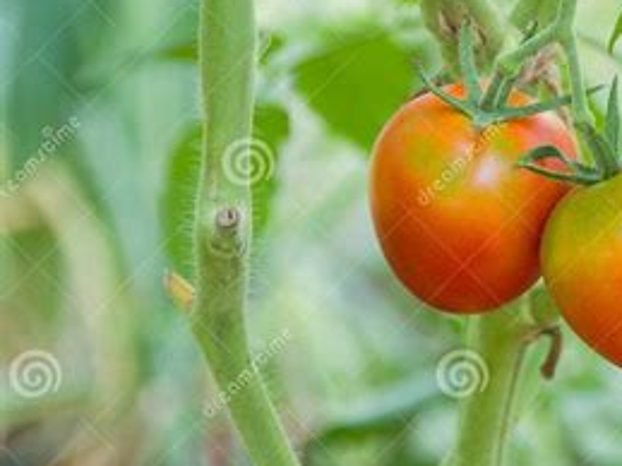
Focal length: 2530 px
distance from the tomato pair on vine located at (563, 229) to the green calyx located at (486, 97) - 33 millimetres
d(the orange-red tomato located at (462, 202), the surface at (493, 202)) - 10 millimetres
the orange-red tomato located at (462, 202) camera distance - 546 millimetres
